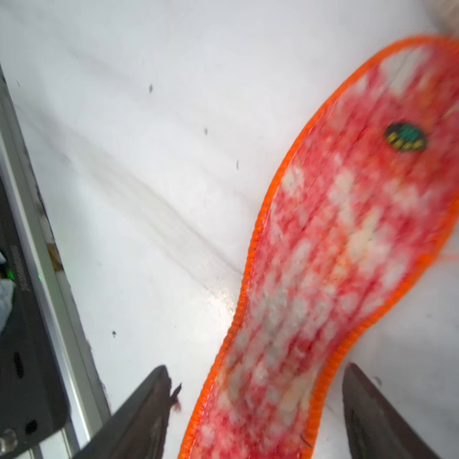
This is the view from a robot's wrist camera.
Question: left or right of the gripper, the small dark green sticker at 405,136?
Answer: right

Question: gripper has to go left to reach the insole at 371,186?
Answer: no

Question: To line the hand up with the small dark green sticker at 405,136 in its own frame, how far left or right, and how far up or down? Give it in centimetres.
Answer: 6.2 centimetres to the right and 7.3 centimetres up

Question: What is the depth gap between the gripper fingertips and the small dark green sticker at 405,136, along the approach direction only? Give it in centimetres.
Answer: 5.2 centimetres

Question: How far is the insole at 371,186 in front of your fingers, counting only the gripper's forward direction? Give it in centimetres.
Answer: 4.5 centimetres

